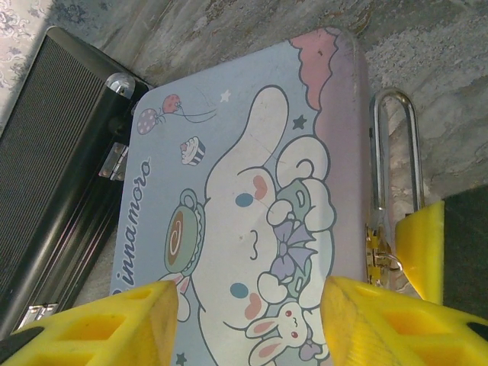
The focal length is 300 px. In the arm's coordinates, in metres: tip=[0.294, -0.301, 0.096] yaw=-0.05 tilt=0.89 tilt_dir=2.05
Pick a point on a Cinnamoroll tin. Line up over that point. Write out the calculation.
Cinnamoroll tin: pixel (229, 191)
Spot straight below the gripper: (278, 289)
Gap right in the image ≈ -0.022 m
Gap up in the image ≈ 0.040 m
Image right, in the arm's axes = (cos(yaw), sin(yaw)) = (cos(-0.05), sin(-0.05)) = (0.999, -0.050)
Image up, in the arm's axes = (-sin(yaw), cos(yaw)) = (0.050, 0.999)
Move = gap right × image right + gap up × image up = -0.022 × (0.999, -0.050) + 0.040 × (0.050, 0.999) = (-0.020, 0.041) m
Goal = tip + move = (0.294, -0.301) + (-0.020, 0.041) = (0.274, -0.260) m
Distance to move = √((-0.020)² + 0.041²) = 0.046 m
Already lined up (within 0.02 m)? 0.046 ≥ 0.02, so no
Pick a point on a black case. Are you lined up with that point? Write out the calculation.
Black case: pixel (53, 152)
Spot straight below the gripper: (278, 289)
Gap right in the image ≈ -0.215 m
Gap up in the image ≈ 0.101 m
Image right, in the arm's axes = (cos(yaw), sin(yaw)) = (cos(-0.05), sin(-0.05)) = (0.999, -0.050)
Image up, in the arm's axes = (-sin(yaw), cos(yaw)) = (0.050, 0.999)
Move = gap right × image right + gap up × image up = -0.215 × (0.999, -0.050) + 0.101 × (0.050, 0.999) = (-0.210, 0.112) m
Goal = tip + move = (0.294, -0.301) + (-0.210, 0.112) = (0.084, -0.189) m
Distance to move = √((-0.210)² + 0.112²) = 0.238 m
Lined up (within 0.02 m)? 0.238 ≥ 0.02, so no
